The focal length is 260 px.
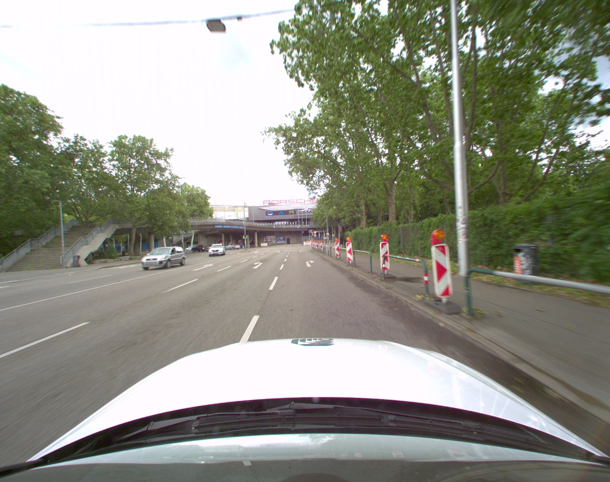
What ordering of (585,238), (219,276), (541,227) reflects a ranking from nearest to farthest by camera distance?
(585,238) < (541,227) < (219,276)

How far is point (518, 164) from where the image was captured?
11345 millimetres

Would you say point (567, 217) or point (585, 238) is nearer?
point (585, 238)

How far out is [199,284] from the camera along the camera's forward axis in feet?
31.9

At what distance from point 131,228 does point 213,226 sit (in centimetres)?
2245

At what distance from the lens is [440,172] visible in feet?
38.0

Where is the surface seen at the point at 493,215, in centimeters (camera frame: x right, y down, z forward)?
(634, -86, 860)

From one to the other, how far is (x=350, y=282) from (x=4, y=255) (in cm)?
3903

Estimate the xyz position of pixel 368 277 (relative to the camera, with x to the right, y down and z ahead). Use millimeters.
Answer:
(2344, 1326, 9488)

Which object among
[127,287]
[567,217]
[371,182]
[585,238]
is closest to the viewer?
[585,238]

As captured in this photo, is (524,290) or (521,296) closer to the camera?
(521,296)

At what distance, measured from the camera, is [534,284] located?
6.34 metres

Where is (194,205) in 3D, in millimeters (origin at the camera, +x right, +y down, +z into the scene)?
(-32834, -10522, 77464)

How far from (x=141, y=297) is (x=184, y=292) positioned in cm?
116

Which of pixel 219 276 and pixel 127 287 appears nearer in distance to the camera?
pixel 127 287

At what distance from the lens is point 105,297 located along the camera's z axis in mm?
7800

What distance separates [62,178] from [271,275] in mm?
27245

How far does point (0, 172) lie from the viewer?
20519 millimetres

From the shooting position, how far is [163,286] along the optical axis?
980 cm

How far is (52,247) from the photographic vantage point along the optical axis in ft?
91.2

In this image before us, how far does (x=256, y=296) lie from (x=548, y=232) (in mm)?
8133

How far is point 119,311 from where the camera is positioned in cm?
616

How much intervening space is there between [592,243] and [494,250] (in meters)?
2.74
